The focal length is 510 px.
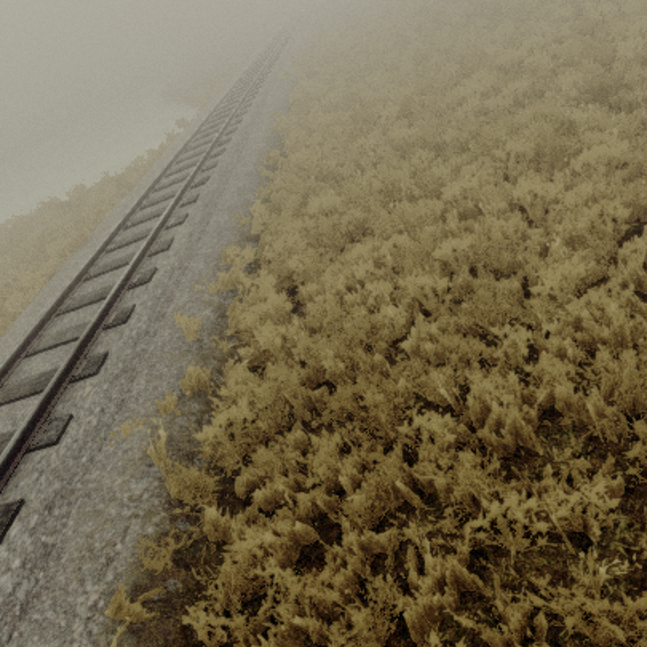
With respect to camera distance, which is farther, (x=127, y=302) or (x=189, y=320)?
(x=127, y=302)

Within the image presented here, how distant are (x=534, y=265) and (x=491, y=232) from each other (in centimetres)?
118

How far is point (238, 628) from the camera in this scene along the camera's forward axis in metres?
3.95

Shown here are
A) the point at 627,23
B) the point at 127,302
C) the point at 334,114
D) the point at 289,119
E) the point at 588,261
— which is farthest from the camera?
the point at 289,119

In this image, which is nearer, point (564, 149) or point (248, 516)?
point (248, 516)

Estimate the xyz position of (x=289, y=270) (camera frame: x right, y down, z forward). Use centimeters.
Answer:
(-53, -85, 803)

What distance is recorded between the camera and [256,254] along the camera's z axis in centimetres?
919

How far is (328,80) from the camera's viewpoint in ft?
64.8

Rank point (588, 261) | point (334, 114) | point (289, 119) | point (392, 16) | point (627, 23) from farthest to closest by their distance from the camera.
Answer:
point (392, 16) > point (289, 119) > point (334, 114) > point (627, 23) > point (588, 261)

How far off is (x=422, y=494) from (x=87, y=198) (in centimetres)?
1844

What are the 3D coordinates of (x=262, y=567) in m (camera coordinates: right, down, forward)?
(-0.52, 2.06, 4.42)

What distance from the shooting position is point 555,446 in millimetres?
4354

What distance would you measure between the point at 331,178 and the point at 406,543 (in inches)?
325

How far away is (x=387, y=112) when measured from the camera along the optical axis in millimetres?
12137

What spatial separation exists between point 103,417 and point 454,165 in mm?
6990

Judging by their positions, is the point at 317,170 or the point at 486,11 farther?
the point at 486,11

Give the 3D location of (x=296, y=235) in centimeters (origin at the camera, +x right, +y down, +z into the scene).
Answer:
(-44, -145, 823)

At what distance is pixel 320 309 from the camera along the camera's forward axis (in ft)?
21.5

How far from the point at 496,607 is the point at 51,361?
23.2ft

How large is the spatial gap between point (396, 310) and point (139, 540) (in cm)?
352

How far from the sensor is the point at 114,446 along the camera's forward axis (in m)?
5.83

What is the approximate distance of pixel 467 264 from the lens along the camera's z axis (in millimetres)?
6669
